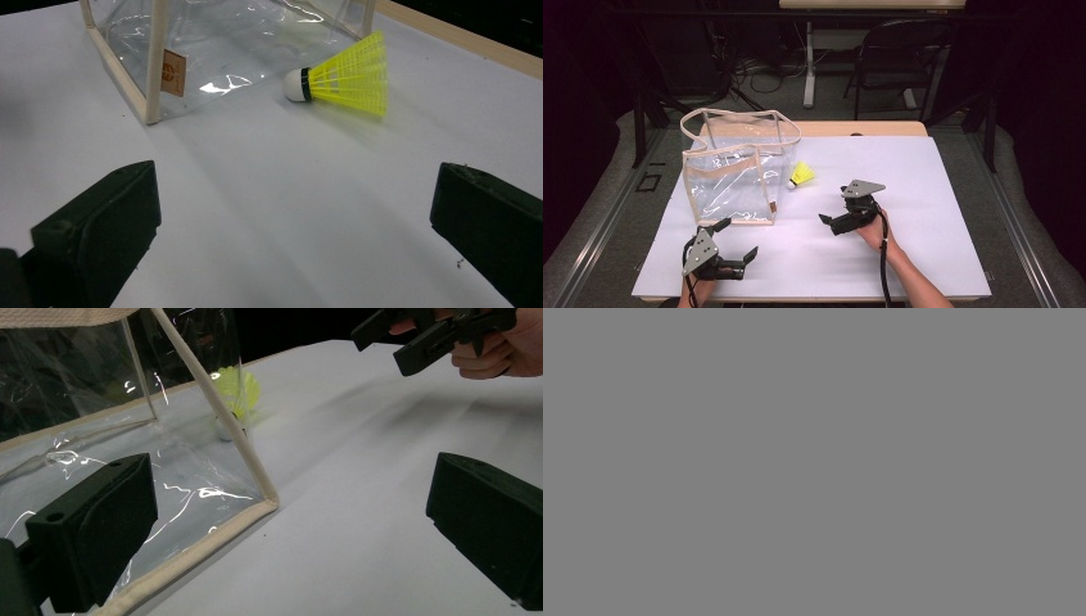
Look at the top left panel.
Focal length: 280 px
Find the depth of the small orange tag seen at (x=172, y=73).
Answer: 20.4 centimetres
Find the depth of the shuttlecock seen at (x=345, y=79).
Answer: 20.9 centimetres
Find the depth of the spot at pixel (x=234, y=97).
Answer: 24.5 centimetres
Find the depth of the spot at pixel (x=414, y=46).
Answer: 30.3 centimetres
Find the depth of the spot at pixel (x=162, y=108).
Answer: 23.6 centimetres
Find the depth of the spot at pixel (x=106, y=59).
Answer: 27.3 centimetres
